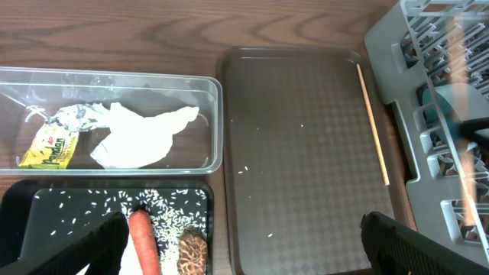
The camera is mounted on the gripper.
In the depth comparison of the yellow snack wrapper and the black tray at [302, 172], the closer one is the yellow snack wrapper.
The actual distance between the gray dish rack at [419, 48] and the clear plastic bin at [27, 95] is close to 61 centimeters.
